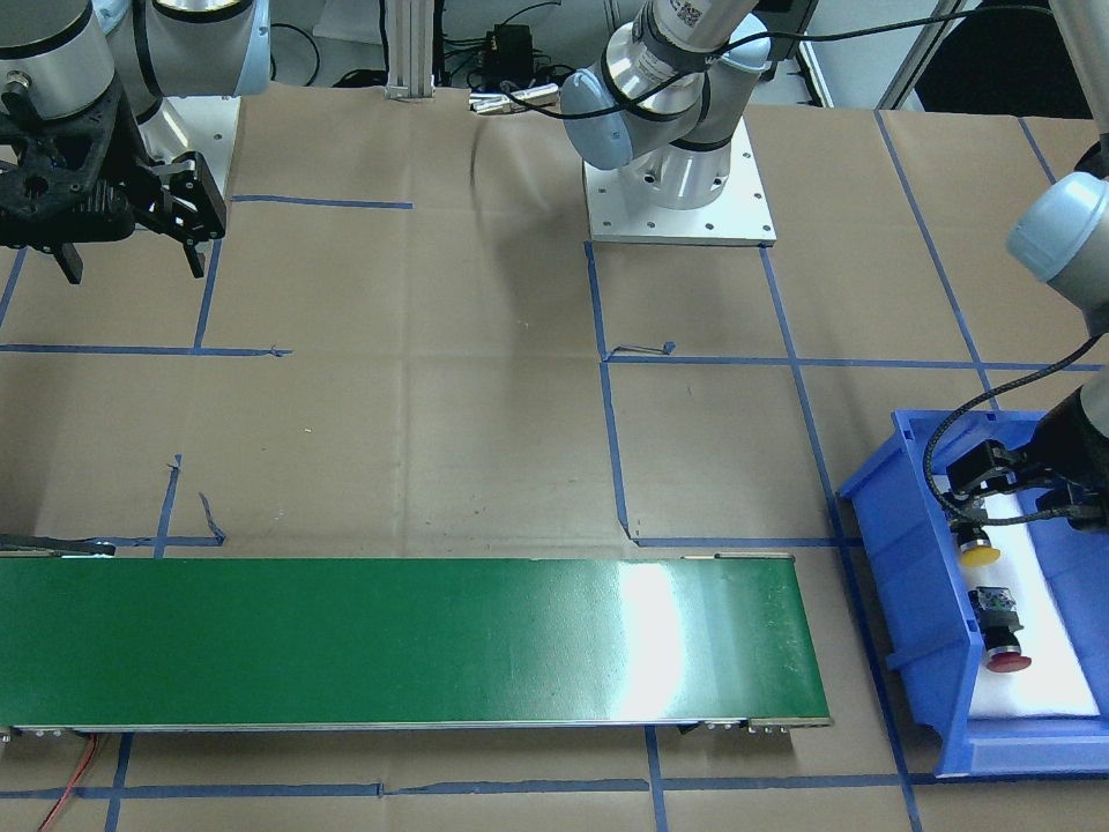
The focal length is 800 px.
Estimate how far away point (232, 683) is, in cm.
71.2
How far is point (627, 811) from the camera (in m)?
0.737
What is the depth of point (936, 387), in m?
0.991
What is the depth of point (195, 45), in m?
0.908
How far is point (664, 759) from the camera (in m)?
0.760
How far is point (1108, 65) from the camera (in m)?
0.618
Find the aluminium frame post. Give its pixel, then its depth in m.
(411, 23), 1.089 m
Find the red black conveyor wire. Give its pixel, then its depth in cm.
(91, 741), 73.2 cm
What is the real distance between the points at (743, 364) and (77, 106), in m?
0.786
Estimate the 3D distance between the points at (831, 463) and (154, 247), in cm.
87.4
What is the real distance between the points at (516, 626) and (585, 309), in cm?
44.7
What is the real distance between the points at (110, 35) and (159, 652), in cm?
67.4
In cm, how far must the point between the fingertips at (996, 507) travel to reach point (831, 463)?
17.4
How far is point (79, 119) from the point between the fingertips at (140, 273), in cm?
17.5
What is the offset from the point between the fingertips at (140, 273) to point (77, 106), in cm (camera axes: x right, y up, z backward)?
3.3, 6.3, 16.8
